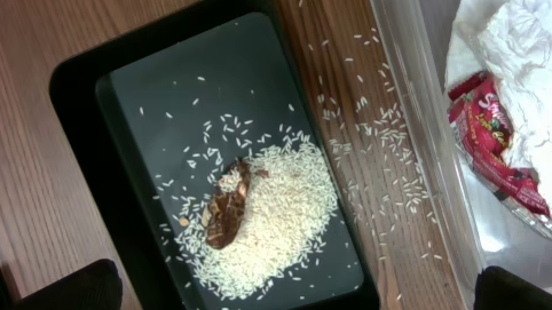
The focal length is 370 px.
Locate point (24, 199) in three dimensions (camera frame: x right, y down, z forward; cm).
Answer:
(-23.4, 4.2, 36.1)

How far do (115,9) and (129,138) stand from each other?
108mm

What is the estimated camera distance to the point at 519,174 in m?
0.254

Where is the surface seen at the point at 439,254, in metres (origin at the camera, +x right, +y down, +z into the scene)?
(0.137, 0.083, 0.303)

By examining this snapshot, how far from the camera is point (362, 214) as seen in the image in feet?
1.011

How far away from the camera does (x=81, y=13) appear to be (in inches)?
12.65

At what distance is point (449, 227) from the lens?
0.297m

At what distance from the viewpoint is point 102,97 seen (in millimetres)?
327

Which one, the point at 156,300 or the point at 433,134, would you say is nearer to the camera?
the point at 433,134

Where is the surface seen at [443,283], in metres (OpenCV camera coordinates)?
(0.142, 0.109, 0.306)

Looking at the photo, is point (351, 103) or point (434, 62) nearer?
point (434, 62)

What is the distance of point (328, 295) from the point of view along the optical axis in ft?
1.063

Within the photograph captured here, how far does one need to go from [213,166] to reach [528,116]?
0.241 metres

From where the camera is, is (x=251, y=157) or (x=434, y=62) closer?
(x=434, y=62)

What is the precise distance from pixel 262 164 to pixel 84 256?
196 mm

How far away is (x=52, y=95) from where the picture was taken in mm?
289

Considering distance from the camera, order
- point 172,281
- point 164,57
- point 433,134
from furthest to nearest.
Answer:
point 172,281 > point 164,57 > point 433,134

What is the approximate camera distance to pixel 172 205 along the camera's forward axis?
0.334m

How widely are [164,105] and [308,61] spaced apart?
0.416ft

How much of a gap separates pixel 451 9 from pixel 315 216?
0.634 ft

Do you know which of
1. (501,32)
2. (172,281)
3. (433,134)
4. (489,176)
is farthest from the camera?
(172,281)

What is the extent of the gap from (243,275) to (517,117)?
25.1 cm

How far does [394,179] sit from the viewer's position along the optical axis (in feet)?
0.981
